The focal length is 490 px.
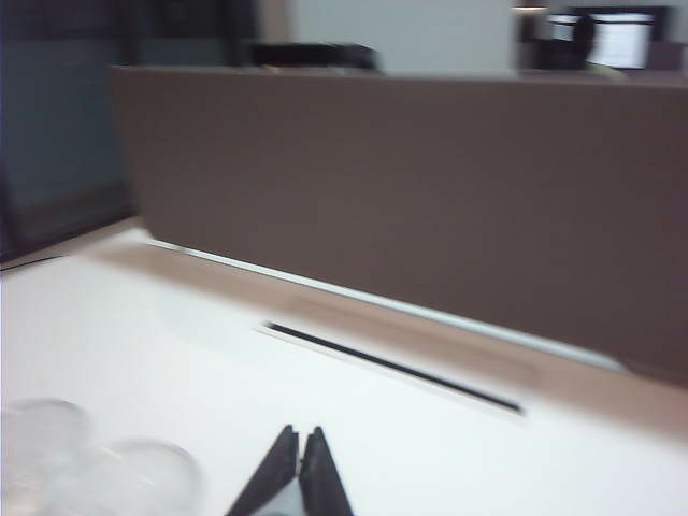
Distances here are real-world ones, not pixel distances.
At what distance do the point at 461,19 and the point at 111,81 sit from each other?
5.701 ft

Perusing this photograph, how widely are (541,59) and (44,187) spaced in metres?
3.016

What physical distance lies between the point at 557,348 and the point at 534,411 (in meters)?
0.143

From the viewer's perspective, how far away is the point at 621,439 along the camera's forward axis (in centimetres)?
52.7

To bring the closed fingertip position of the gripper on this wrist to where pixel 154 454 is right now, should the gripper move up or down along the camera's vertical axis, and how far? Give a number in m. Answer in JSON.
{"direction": "down", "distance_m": 0.092}

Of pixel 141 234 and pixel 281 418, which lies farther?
pixel 141 234

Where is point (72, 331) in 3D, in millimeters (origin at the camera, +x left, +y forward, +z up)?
(411, 728, -111)

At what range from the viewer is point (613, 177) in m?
0.537

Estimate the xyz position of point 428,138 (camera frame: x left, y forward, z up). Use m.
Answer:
(-0.100, 0.622, 0.151)

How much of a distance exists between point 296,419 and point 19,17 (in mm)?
3106

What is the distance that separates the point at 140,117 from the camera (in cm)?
87.4

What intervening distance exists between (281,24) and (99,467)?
210.1cm

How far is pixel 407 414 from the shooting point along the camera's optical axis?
56.4cm

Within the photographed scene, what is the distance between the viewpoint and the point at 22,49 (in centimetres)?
269.0

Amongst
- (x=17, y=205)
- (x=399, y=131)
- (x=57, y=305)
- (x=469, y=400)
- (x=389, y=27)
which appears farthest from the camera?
(x=17, y=205)

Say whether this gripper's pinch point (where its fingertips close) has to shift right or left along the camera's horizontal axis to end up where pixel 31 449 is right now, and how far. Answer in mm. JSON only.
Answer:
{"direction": "left", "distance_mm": 222}

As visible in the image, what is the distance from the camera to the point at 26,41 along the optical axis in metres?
2.704

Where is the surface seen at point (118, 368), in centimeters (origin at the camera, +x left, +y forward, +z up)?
(30.4, 64.6, -14.7)

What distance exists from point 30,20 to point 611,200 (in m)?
3.235

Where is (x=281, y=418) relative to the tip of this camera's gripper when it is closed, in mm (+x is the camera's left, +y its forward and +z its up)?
(70, 462, -148)

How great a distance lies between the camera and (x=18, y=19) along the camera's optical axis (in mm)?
2649

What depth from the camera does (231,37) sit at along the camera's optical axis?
3.988m

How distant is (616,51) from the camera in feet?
11.692

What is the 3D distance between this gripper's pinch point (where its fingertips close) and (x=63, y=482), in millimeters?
292

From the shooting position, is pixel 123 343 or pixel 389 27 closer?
pixel 123 343

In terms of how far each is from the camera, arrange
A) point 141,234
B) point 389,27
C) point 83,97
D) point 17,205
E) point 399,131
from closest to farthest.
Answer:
point 399,131
point 141,234
point 389,27
point 17,205
point 83,97

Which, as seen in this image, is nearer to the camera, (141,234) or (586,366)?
(586,366)
